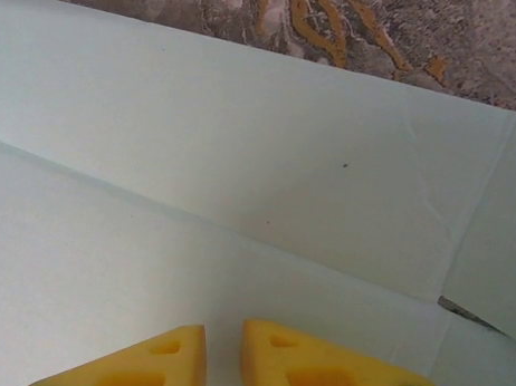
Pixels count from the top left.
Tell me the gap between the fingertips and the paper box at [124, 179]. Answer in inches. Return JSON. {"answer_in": 1.8}
